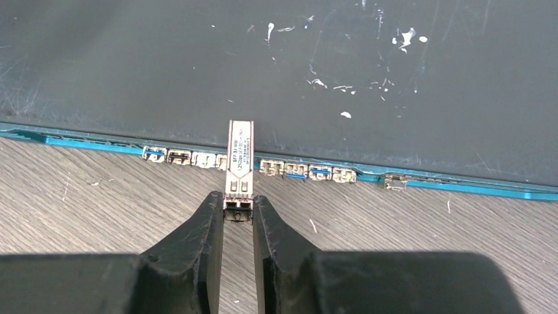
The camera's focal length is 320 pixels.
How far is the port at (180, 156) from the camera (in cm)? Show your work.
True size ≈ 1.4 cm
Edge pixels: (167, 155), (191, 158)
Size in the image = √((191 − 167)² + (158 − 155)²) = 24 px
Distance from the camera = focal length × true size / size in the image = 320 × 1.4 / 24 = 18.7 cm
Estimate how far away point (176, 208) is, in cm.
21.1
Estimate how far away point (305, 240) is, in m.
0.089
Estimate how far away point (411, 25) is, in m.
0.186
